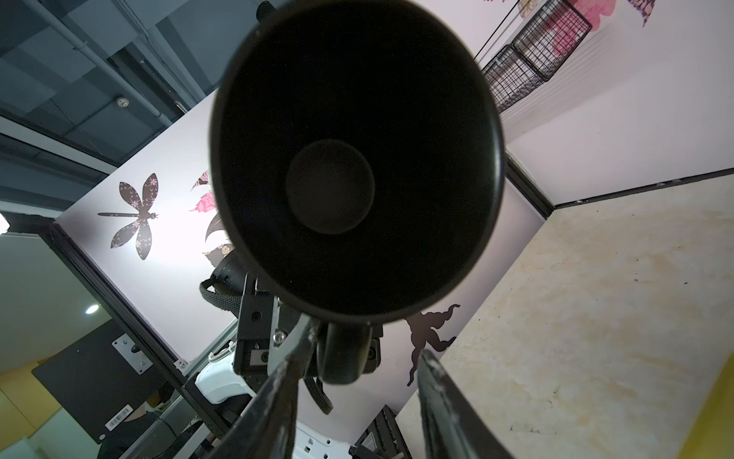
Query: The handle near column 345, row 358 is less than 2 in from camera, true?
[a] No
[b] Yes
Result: a
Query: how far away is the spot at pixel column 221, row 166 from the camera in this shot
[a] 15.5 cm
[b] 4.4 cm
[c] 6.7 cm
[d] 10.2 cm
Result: c
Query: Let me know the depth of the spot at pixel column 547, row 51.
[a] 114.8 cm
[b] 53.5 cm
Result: b
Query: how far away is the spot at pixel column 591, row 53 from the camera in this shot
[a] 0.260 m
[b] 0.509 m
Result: b
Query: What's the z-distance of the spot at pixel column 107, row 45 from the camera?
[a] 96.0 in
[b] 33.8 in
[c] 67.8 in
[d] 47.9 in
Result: c
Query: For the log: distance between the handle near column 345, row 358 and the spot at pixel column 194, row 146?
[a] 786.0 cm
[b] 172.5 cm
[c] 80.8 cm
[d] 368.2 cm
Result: c
